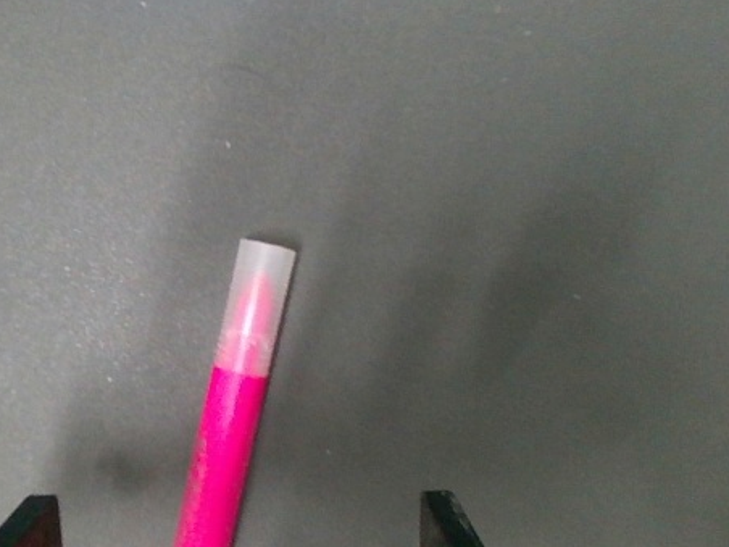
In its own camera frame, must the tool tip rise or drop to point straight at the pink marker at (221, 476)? Up.
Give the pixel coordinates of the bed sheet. Not in frame.
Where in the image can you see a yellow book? Not visible.
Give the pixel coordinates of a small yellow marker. Not visible.
